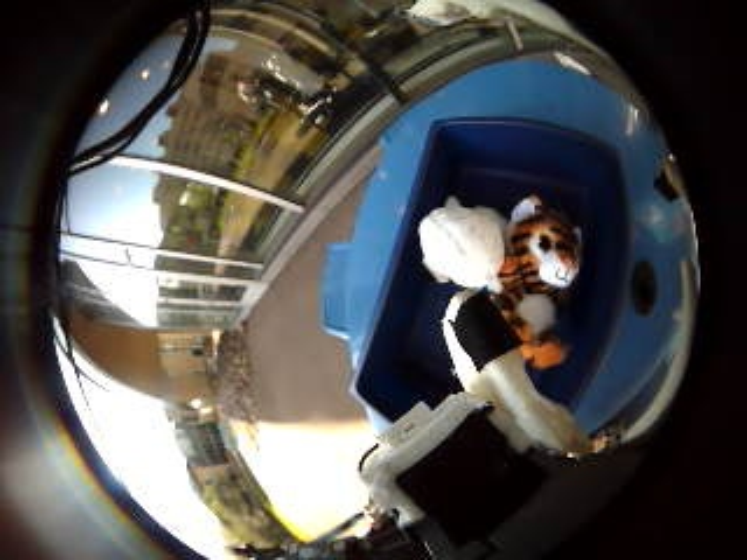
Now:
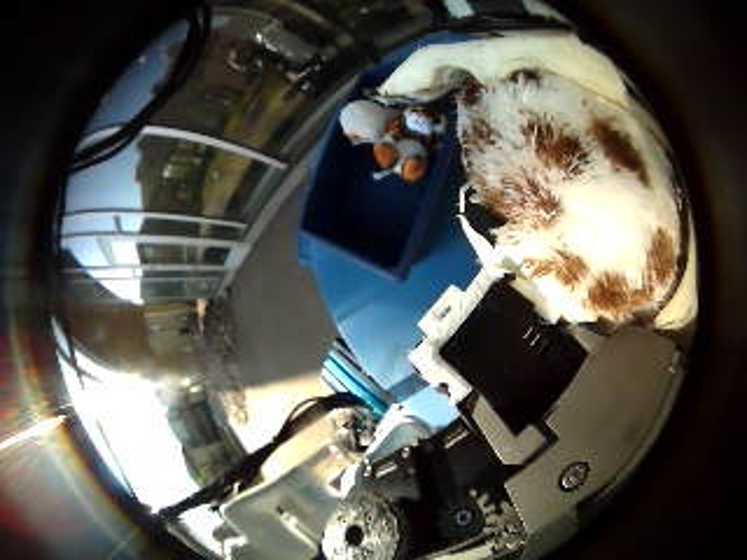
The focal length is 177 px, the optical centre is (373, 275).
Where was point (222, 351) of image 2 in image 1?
[237, 382]
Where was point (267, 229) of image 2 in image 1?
[284, 271]
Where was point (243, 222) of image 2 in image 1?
[260, 263]
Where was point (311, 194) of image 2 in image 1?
[368, 352]
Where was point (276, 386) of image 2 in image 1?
[292, 425]
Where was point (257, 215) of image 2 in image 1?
[274, 257]
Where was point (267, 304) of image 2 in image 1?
[284, 347]
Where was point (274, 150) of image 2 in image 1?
[289, 191]
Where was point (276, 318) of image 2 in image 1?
[294, 363]
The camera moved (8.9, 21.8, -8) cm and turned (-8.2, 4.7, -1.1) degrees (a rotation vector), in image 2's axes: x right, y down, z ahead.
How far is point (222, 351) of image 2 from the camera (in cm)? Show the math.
In image 1: (237, 382)
Lens distortion: too large to triangulate
Estimated depth ≈ 356.5 cm
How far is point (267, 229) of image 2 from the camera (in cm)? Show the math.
In image 1: (284, 271)
Lens distortion: too large to triangulate
Estimated depth ≈ 211.1 cm
